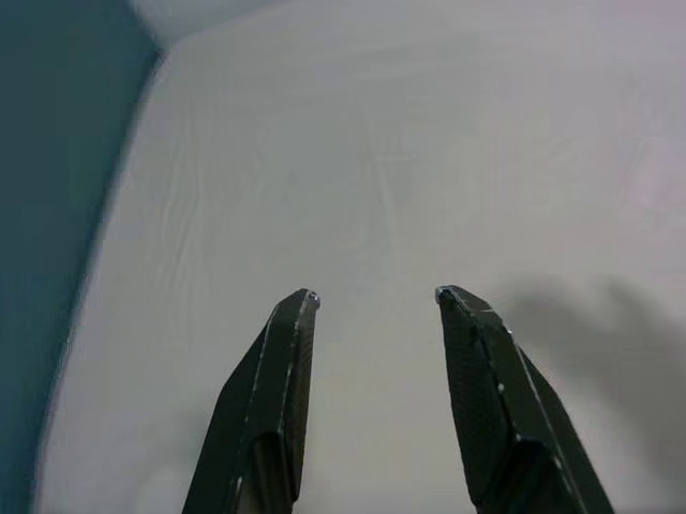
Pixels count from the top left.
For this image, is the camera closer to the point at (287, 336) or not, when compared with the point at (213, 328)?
Yes

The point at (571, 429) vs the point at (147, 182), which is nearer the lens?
The point at (571, 429)

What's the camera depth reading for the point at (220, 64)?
About 78.2 cm

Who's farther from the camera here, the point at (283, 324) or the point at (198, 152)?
The point at (198, 152)

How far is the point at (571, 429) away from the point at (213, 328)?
About 43.0 cm

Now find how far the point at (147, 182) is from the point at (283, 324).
About 59.8 cm

